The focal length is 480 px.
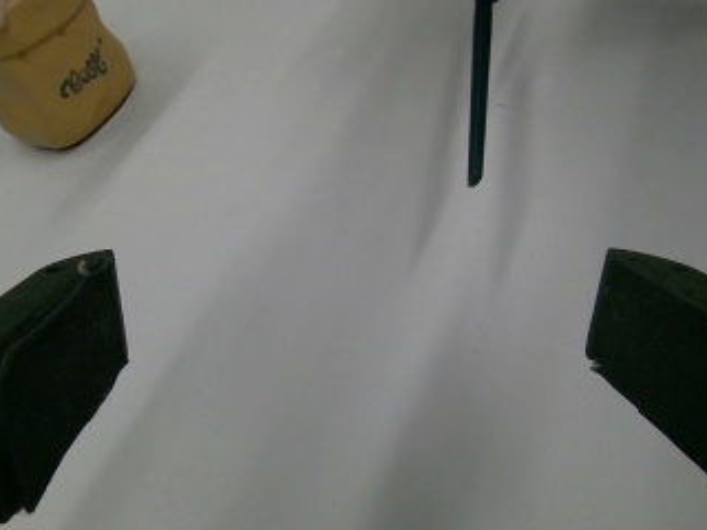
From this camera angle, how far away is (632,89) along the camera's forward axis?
0.255m

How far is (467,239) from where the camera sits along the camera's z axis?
0.715ft

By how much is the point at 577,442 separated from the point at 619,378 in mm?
97

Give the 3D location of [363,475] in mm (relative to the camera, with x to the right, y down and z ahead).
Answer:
(3, 75, 172)

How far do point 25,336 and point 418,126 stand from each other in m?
0.224

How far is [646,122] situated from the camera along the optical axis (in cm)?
24.3

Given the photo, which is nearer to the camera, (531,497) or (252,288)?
(531,497)

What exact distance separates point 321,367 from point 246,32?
0.237 meters

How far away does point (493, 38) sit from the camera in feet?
0.935

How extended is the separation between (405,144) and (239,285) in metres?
0.111

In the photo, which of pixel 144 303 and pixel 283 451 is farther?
pixel 144 303

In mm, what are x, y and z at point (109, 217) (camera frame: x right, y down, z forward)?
(-128, -25, 243)

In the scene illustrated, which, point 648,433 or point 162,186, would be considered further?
point 162,186

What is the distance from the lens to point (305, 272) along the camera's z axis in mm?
216

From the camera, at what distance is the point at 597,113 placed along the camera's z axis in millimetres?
248

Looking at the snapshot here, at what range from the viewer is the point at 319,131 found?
0.854ft

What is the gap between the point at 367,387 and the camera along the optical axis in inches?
7.40
